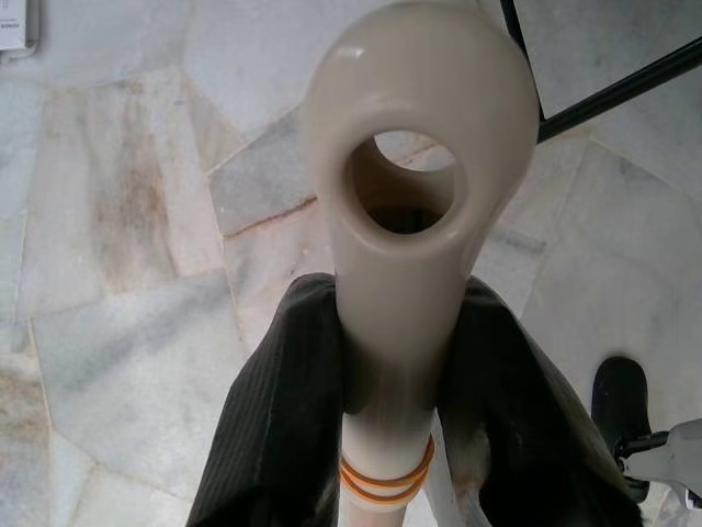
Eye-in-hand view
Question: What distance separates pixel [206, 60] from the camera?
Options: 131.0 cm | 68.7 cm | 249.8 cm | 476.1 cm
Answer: 68.7 cm

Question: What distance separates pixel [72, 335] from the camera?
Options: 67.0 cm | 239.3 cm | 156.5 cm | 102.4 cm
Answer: 67.0 cm

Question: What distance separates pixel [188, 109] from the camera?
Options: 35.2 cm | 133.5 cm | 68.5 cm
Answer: 68.5 cm

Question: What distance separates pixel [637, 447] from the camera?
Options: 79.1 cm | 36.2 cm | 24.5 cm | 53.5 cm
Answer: 53.5 cm

